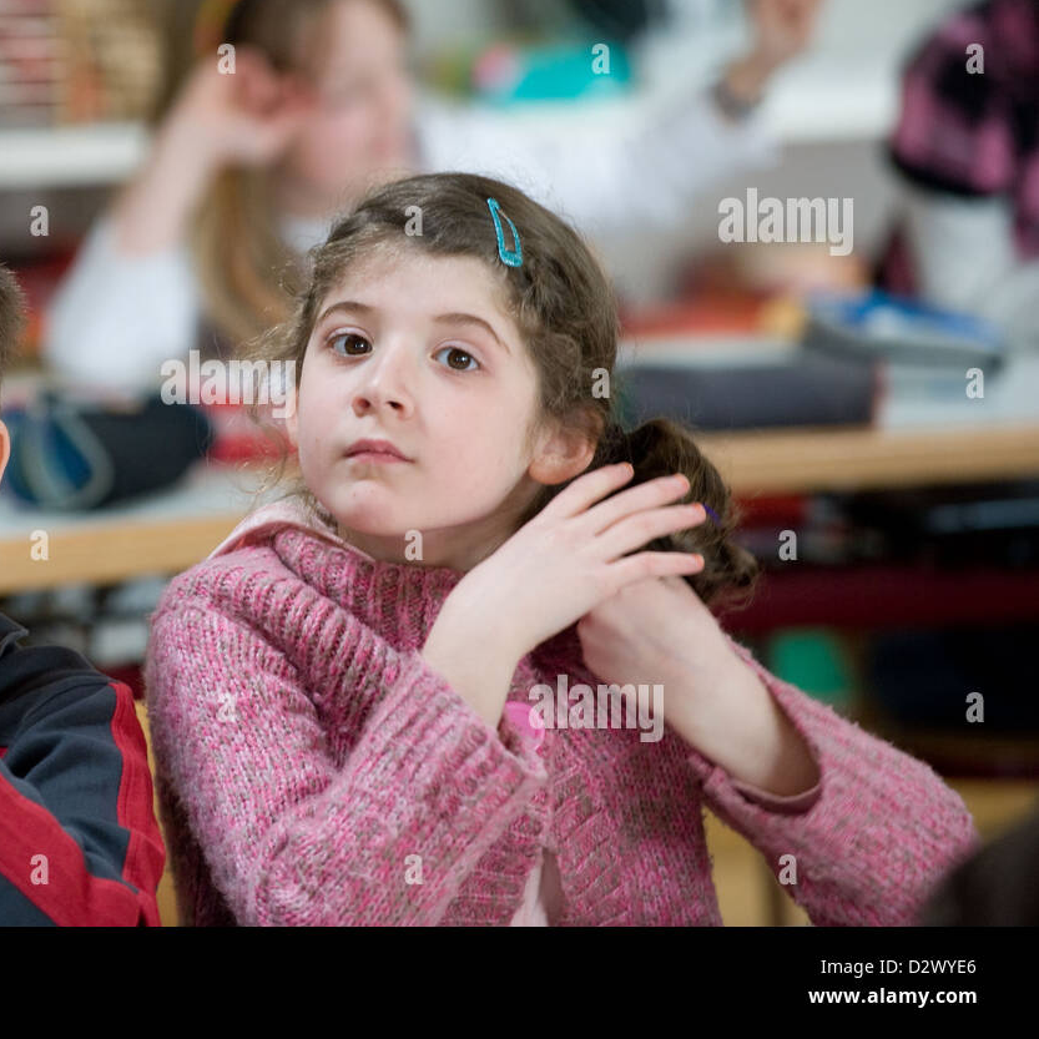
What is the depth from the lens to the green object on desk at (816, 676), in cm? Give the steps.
Edge pixels: (768, 640), (856, 692)
Physical size parallel to the image plane ≈ 8.7 cm
Size in pixels = sqrt((856 - 768)^2 + (692 - 640)^2) = 102 px
Focal length ≈ 6920 px
Distance = focal length * physical size / size in pixels = 6920 * 8.7 / 102 = 590.2 cm
